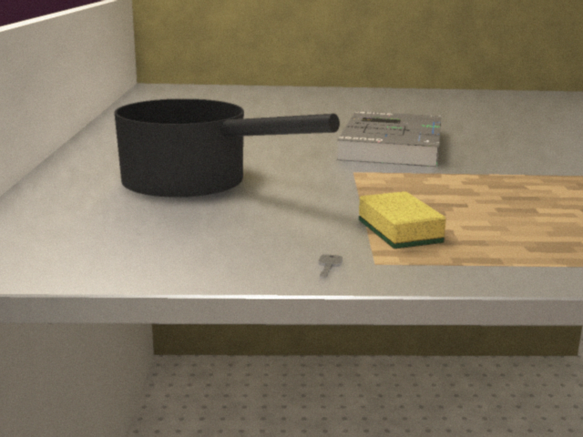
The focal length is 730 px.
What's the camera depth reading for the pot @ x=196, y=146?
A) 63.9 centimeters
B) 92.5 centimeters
B)
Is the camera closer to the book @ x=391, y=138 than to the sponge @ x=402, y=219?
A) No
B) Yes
A)
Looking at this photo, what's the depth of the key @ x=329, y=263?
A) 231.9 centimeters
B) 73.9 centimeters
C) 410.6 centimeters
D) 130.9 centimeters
B)
